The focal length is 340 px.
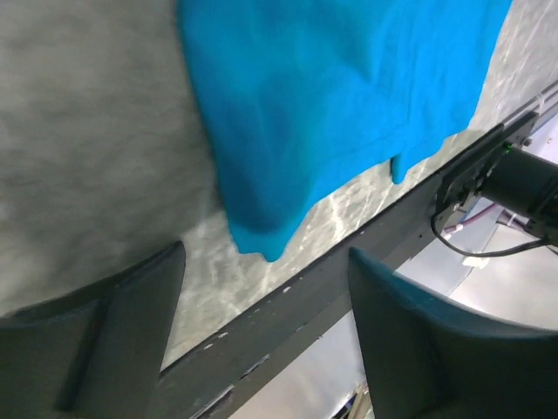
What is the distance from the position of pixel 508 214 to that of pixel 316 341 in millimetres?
546

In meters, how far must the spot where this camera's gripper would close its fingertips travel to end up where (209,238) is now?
0.029

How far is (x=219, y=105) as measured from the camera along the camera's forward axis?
122mm

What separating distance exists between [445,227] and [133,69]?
1.378 ft

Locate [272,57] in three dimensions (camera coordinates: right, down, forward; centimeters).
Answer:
(-0.2, -5.7, 12.6)

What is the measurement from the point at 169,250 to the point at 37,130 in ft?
0.200

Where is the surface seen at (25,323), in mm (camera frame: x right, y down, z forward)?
(-47, 21, 62)

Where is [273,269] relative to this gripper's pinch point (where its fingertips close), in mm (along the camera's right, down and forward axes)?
(3, 18, 65)

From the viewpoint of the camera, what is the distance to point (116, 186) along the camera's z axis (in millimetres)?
116

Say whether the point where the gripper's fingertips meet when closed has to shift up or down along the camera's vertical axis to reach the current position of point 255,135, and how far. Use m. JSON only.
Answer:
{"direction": "up", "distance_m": 0.049}

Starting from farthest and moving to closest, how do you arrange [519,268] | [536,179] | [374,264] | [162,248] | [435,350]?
[519,268]
[536,179]
[162,248]
[374,264]
[435,350]

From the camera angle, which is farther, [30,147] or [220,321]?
[220,321]

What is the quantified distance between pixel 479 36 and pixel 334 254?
0.572 feet

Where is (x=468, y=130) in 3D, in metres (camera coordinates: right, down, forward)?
(0.175, -0.074, 0.310)

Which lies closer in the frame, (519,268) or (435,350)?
(435,350)

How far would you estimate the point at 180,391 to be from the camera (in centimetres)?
21.4

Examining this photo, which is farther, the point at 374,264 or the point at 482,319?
the point at 374,264

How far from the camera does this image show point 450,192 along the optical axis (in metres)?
0.340

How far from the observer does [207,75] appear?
11.3 centimetres

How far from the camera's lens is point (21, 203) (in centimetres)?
9.9

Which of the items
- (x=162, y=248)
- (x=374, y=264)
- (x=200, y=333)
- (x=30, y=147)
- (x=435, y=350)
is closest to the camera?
(x=435, y=350)

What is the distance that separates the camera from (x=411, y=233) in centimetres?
34.9

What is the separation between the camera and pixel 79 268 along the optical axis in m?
0.123

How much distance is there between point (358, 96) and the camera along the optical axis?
170mm

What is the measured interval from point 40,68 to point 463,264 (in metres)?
0.779

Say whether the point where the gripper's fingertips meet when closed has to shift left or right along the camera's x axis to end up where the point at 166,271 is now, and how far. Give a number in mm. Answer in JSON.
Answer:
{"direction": "left", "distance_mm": 35}
